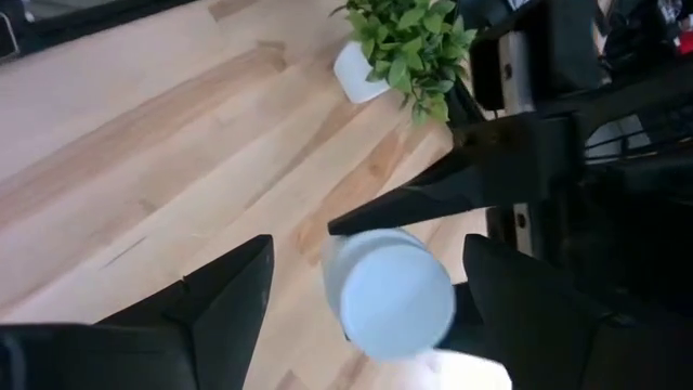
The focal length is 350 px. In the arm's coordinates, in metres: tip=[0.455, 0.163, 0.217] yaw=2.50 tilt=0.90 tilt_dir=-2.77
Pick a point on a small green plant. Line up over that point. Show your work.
Small green plant: at (415, 47)
Where the gripper would land: (377, 252)
Offset right in the picture ≈ 0.114 m
Offset up in the picture ≈ 0.203 m
Picture right, in the arm's axes = (cos(yaw), sin(yaw)) = (cos(2.50), sin(2.50)) = (-0.801, 0.598)
Picture up, in the arm's axes = (-sin(yaw), cos(yaw)) = (-0.598, -0.801)
Move = offset right · picture right + offset up · picture up = 0.114 · (-0.801, 0.598) + 0.203 · (-0.598, -0.801) = (-0.213, -0.094) m
Goal = tip + move = (0.455, 0.163) + (-0.213, -0.094) = (0.242, 0.069) m
Distance to move = √((-0.213)² + (-0.094)²) = 0.233 m
Lined up to begin with (within 0.02 m)? 0.233 ≥ 0.02, so no
